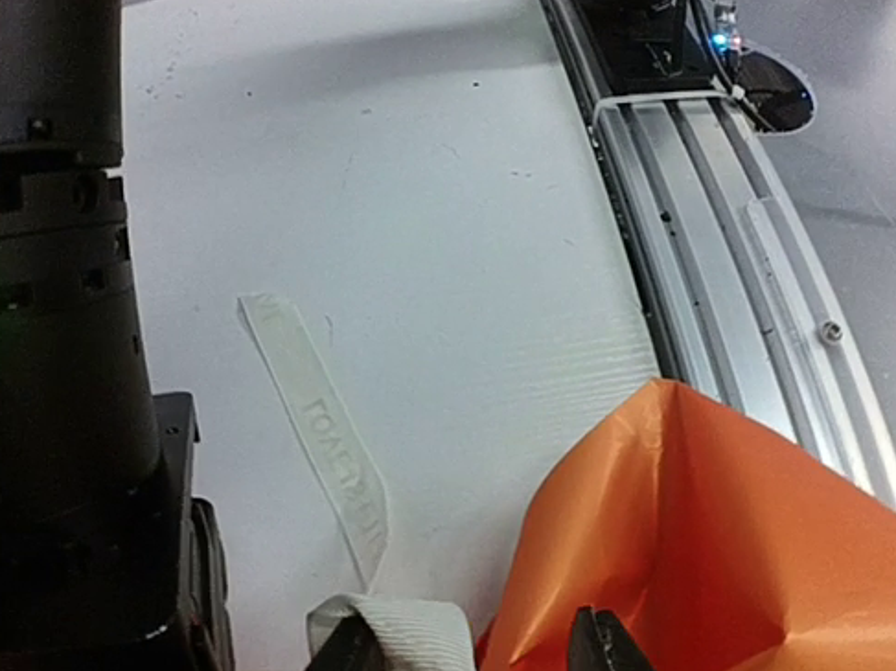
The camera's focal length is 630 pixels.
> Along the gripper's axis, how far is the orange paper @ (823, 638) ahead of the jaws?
Still 0.7 centimetres.
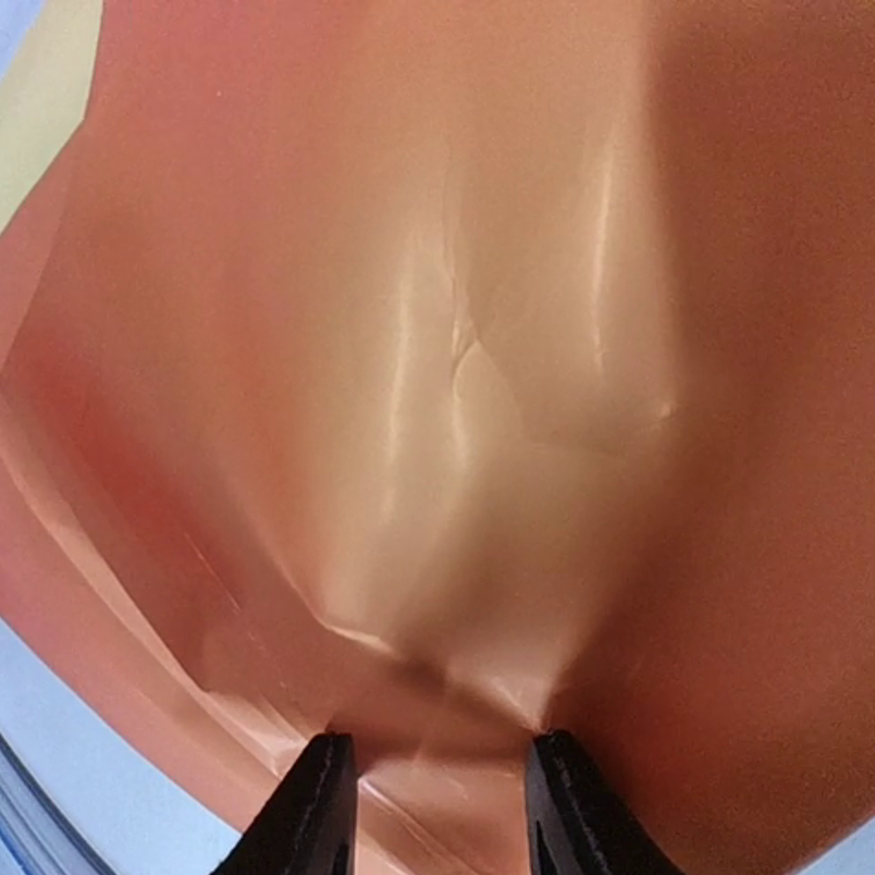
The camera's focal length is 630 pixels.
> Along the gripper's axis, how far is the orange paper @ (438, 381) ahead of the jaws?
Still 3.0 centimetres.
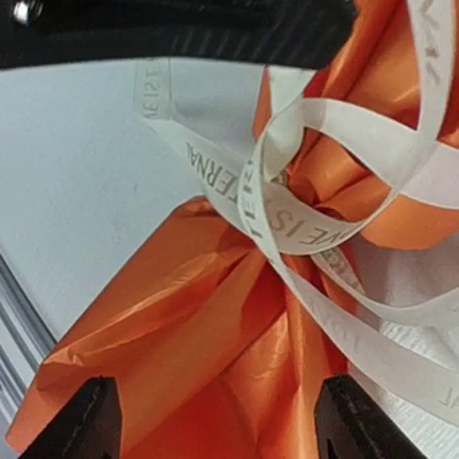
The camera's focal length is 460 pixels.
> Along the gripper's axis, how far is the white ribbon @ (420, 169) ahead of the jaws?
Still 5.3 centimetres.
